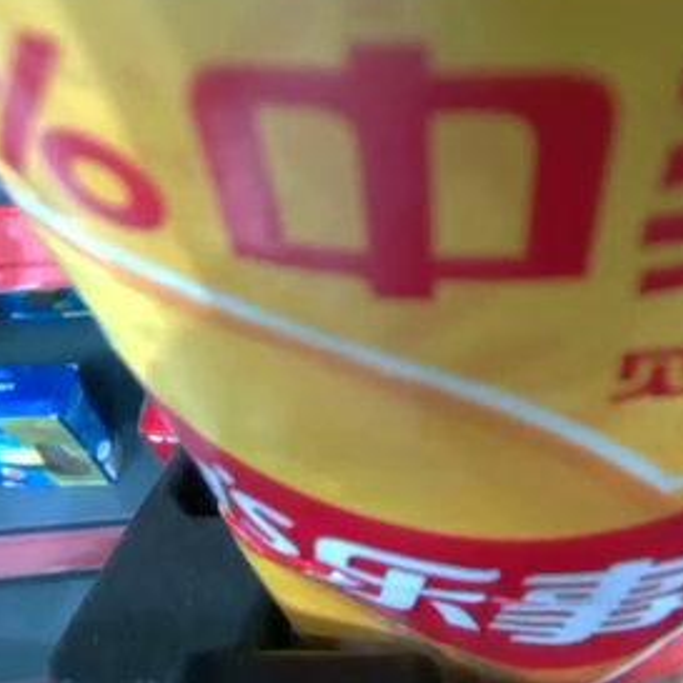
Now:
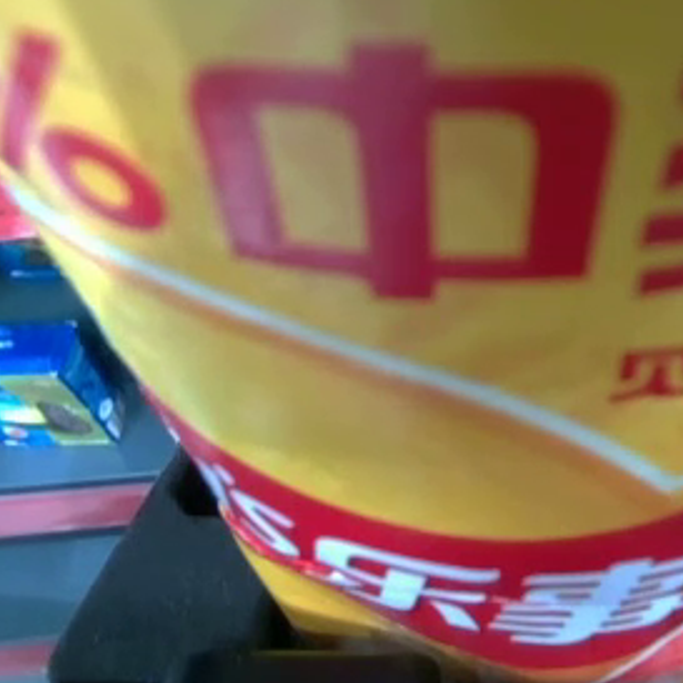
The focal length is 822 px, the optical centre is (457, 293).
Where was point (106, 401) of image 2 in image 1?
[104, 442]
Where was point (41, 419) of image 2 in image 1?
[39, 460]
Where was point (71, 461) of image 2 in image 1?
[67, 502]
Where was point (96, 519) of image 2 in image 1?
[88, 560]
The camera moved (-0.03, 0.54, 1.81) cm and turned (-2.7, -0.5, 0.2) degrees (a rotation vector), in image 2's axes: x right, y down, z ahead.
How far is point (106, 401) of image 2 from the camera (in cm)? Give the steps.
In image 1: (104, 442)
Lens distortion: small
With the camera's turn undone = (104, 442) rotated by (2.7, 0.5, -0.2) degrees = (115, 403)
Disparity in x = 115 - 106 = 9 px, too small to triangulate
Depth ≈ 67.5 cm
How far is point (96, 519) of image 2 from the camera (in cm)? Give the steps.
In image 1: (88, 560)
Lens distortion: small
With the camera's turn undone = (88, 560) rotated by (2.7, 0.5, -0.2) degrees = (103, 518)
Disparity in x = 103 - 96 = 7 px, too small to triangulate
Depth ≈ 71.8 cm
